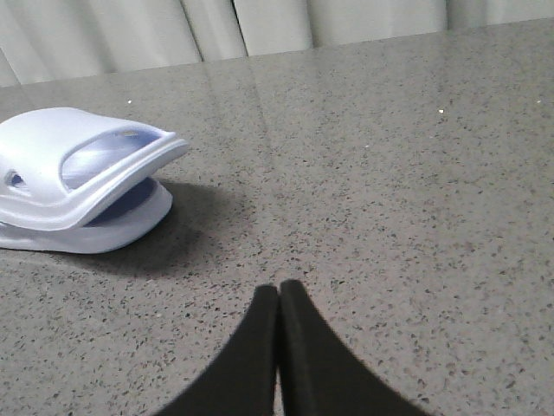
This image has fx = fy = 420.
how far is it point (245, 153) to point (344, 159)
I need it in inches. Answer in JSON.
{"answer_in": 3.7}

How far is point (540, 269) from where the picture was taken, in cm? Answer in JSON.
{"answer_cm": 21.6}

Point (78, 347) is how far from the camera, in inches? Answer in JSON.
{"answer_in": 9.5}

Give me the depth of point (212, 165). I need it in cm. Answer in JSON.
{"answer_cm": 37.6}

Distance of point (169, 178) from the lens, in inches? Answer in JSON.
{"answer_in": 14.7}

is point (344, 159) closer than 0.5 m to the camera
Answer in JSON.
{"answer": true}

